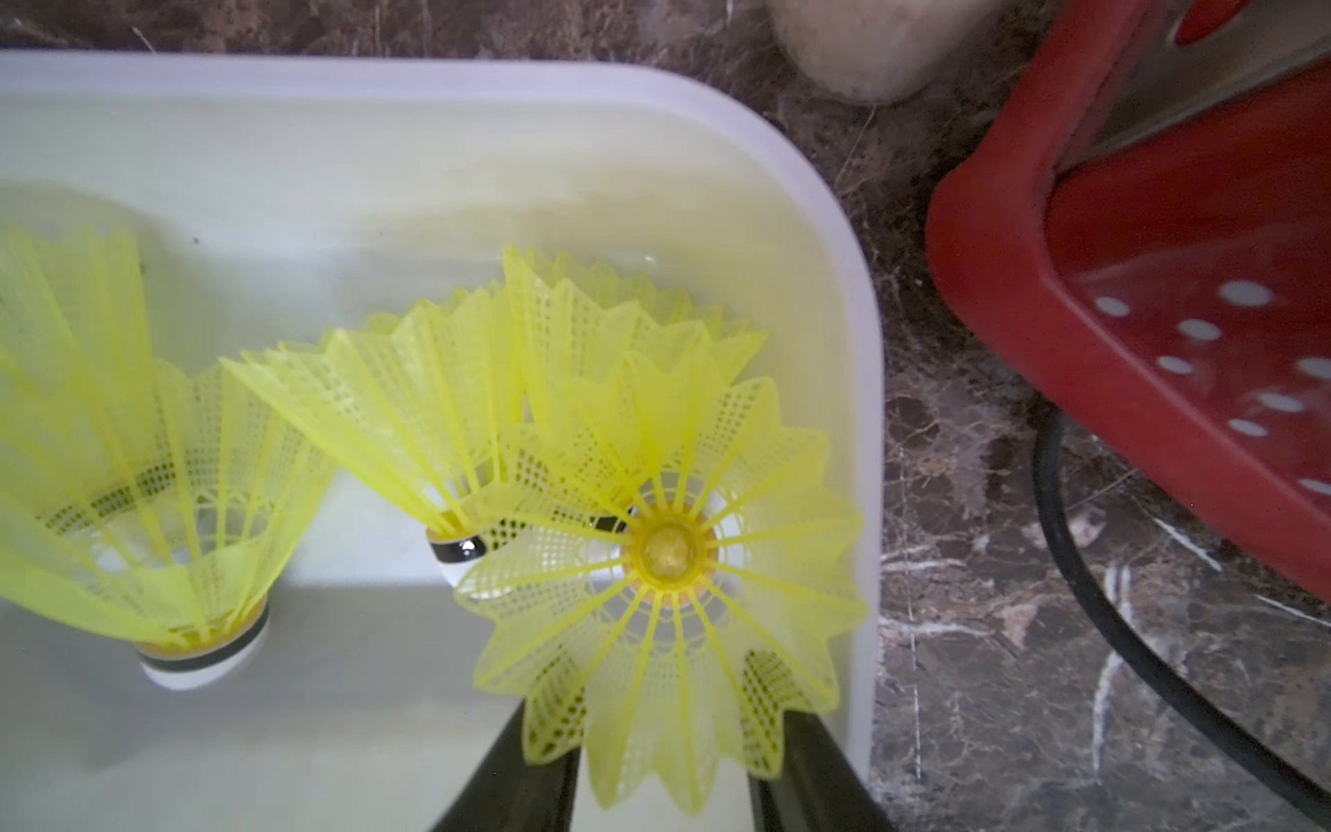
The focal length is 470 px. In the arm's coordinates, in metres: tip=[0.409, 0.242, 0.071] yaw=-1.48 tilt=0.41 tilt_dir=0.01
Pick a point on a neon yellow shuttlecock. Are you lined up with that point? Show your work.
Neon yellow shuttlecock: at (404, 396)
Going straight down, the gripper lands at: (666, 679)
Error right in the picture ≈ -0.054 m
Error up in the picture ≈ 0.053 m
Picture right, in the arm's axes = (cos(yaw), sin(yaw)) = (cos(-1.48), sin(-1.48)) = (0.091, -0.996)
Picture up, in the arm's axes = (-sin(yaw), cos(yaw)) = (0.996, 0.091)
Move = error right × picture right + error up × picture up = -0.054 × (0.091, -0.996) + 0.053 × (0.996, 0.091) = (0.048, 0.059) m
New position = tip + move = (0.409, 0.242) + (0.048, 0.059) = (0.457, 0.301) m
Distance to move = √(0.048² + 0.059²) = 0.076 m
Lined up (within 0.02 m)? 0.076 ≥ 0.02, so no
